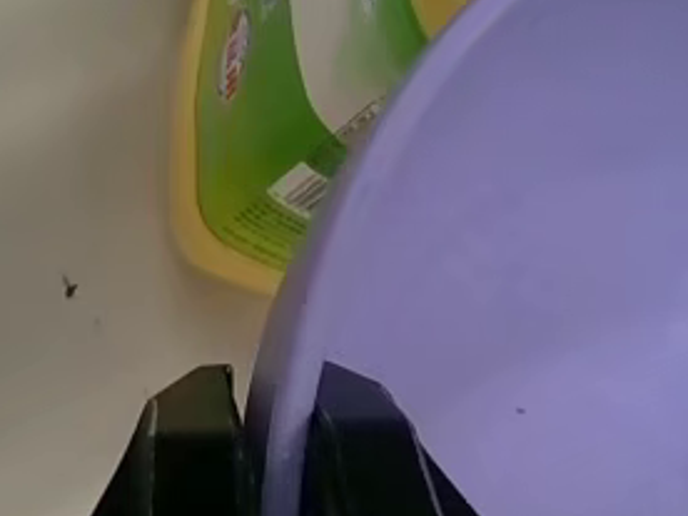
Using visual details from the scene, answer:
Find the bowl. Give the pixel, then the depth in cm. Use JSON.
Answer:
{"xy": [676, 332], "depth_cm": 14.7}

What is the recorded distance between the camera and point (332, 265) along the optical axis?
7.9cm

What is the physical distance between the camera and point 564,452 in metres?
0.139

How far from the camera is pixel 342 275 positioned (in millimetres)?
79

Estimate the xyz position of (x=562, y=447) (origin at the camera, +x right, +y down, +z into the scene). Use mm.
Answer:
(29, 26, 139)

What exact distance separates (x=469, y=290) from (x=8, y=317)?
0.521ft

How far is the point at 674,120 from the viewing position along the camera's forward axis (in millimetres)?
131

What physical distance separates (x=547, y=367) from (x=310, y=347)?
0.068 meters

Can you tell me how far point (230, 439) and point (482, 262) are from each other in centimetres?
6.1

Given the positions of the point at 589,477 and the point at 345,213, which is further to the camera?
the point at 589,477

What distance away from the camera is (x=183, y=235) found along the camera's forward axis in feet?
0.889

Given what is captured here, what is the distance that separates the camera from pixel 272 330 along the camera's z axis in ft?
0.274

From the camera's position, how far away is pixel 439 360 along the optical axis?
0.128 metres

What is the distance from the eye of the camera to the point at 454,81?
0.086m

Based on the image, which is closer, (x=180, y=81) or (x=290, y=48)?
(x=290, y=48)

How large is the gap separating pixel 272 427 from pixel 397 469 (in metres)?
0.010

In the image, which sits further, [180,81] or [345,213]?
[180,81]

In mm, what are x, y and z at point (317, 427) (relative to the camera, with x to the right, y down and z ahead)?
(-2, 13, 76)
